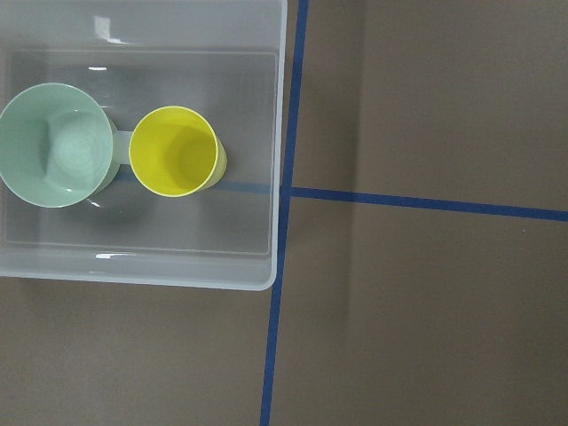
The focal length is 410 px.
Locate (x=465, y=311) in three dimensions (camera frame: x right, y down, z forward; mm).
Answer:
(183, 97, 417)

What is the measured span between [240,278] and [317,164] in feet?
0.476

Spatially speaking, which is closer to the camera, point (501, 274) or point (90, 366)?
point (501, 274)

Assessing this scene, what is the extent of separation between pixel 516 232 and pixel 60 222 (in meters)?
0.471

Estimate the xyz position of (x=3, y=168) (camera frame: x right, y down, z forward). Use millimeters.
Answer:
(-268, -45, 393)

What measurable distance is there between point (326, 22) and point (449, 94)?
0.472 feet

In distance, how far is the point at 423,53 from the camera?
41.3cm

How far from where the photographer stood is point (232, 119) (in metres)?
0.426

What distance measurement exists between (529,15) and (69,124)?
482mm

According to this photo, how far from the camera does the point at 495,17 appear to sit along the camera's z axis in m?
0.409

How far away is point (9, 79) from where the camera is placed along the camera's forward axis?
44.0cm

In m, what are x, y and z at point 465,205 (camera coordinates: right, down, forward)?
(0.182, -0.010, 0.415)

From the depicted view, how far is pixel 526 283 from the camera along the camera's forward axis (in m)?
0.413

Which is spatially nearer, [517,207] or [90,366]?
[517,207]

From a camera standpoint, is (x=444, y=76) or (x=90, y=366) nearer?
(x=444, y=76)

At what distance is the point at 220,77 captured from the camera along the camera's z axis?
426 mm

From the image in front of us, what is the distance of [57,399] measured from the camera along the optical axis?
44.4cm

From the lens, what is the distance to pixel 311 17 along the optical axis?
41.9 centimetres

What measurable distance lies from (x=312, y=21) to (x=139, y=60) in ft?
0.602

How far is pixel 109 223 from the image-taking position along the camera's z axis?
436 millimetres

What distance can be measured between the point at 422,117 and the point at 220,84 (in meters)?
0.208
